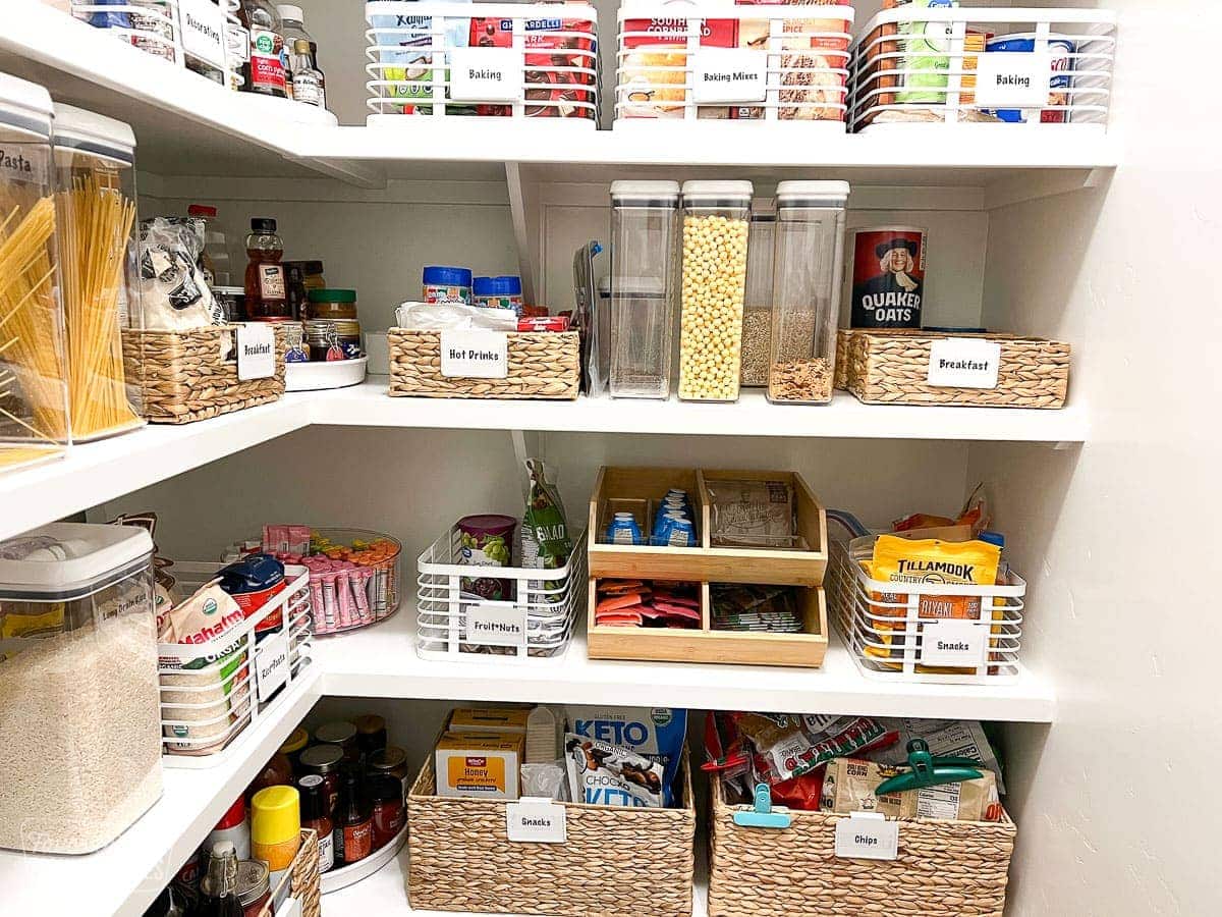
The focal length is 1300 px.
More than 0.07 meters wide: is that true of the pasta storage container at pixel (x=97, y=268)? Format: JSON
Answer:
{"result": true}
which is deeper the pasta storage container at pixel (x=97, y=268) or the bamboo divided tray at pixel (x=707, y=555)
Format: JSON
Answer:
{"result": "bamboo divided tray"}
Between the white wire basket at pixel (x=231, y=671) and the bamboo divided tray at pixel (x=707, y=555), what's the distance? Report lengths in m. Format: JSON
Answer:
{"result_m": 0.62}
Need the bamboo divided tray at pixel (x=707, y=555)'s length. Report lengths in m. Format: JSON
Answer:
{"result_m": 0.32}
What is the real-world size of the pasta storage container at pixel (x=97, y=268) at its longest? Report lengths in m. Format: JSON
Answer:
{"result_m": 0.33}
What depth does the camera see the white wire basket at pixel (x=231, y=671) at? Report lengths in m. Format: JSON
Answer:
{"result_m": 1.52}
